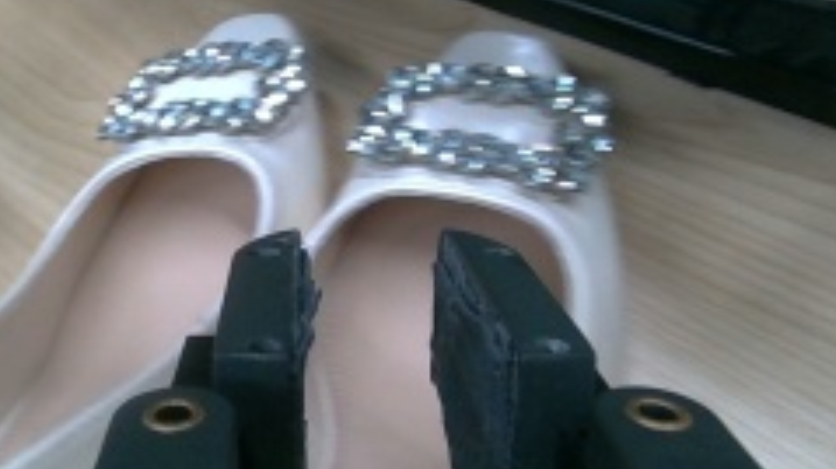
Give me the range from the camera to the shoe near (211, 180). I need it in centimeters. Close to 23.5cm.
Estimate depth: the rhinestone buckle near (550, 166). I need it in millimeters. 165mm, roughly.
